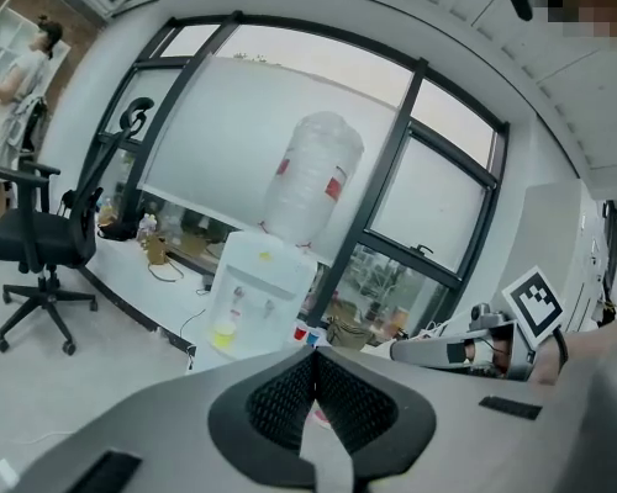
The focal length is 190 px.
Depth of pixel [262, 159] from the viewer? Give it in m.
1.180
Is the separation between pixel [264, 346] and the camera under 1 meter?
Yes.
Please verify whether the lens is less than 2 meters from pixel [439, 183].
Yes.
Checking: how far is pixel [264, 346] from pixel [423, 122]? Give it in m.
1.687
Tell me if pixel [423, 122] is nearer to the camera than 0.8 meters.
No.
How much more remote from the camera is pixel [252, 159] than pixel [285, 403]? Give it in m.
1.116
